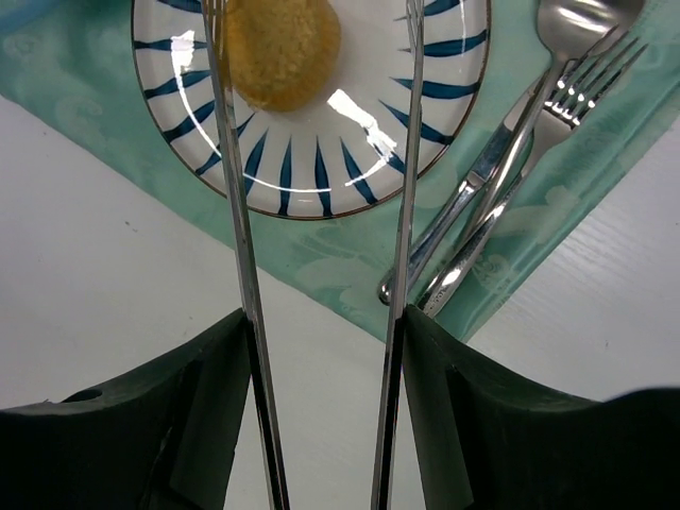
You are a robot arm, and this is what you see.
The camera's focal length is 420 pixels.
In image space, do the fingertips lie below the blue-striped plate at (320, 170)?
Yes.

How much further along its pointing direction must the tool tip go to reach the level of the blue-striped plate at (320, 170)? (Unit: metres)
About 0.125m, forward only.

